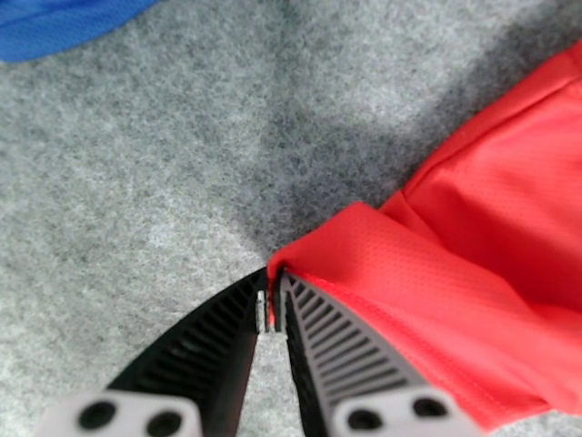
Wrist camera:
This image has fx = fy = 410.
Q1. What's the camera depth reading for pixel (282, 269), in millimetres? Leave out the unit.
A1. 133

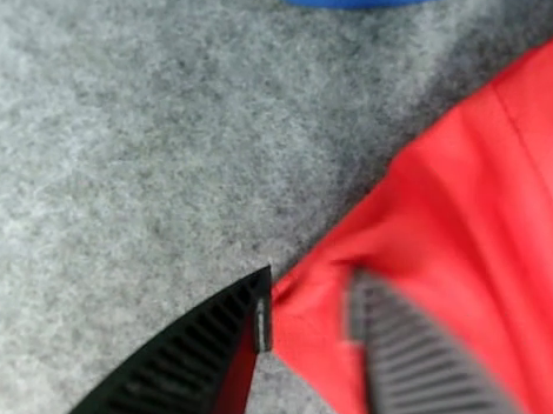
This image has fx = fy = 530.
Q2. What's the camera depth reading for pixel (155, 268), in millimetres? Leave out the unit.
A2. 141

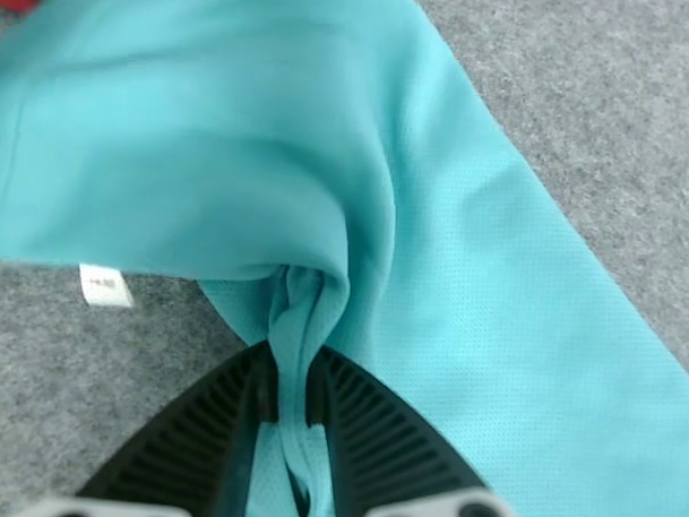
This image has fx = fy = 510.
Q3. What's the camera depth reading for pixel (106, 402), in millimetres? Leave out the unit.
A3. 149

